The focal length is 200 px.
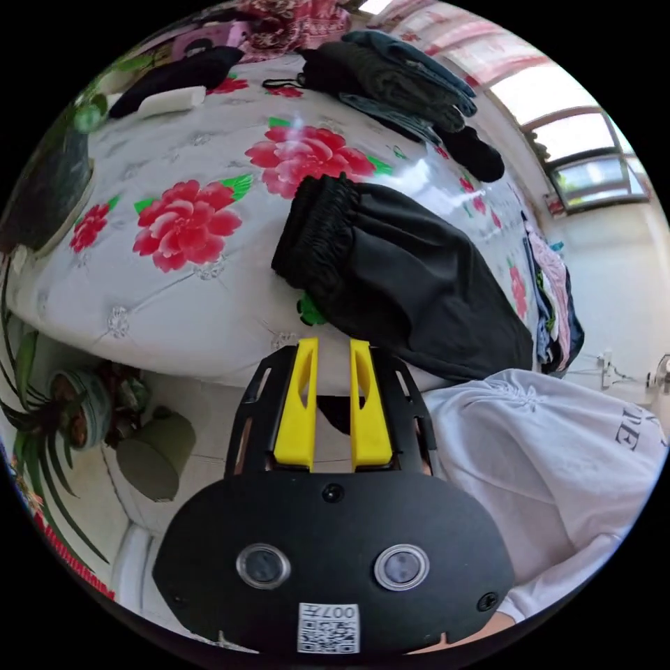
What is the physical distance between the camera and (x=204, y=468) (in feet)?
3.01

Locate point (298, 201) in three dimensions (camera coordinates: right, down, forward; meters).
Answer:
(-0.043, -0.157, 0.188)

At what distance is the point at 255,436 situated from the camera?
0.217 feet

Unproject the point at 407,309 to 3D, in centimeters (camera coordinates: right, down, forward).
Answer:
(8.7, -3.7, 23.0)

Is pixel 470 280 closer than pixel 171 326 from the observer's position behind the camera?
No

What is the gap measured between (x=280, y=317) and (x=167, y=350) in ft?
0.47

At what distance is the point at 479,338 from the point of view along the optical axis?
1.207 feet

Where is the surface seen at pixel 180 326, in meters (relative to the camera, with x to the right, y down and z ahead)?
(-0.175, -0.015, 0.178)

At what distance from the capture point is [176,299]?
0.18m

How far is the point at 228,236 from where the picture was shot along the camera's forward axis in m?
0.20

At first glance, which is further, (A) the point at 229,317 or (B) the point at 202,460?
(B) the point at 202,460

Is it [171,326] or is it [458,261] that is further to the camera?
[458,261]

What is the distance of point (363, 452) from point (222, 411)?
1.22 metres

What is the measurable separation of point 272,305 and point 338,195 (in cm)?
15.0

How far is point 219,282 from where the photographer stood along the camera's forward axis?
198 mm

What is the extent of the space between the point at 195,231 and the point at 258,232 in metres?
0.08

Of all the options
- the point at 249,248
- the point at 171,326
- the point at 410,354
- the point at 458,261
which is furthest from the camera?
the point at 458,261

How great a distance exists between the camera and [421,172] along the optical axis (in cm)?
36.4

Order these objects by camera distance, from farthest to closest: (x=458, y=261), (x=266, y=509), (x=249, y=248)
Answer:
(x=458, y=261), (x=249, y=248), (x=266, y=509)

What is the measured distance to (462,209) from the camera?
42.8cm

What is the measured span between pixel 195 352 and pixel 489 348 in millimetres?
563

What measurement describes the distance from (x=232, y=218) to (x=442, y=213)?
45.0cm

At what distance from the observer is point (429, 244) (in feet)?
0.97
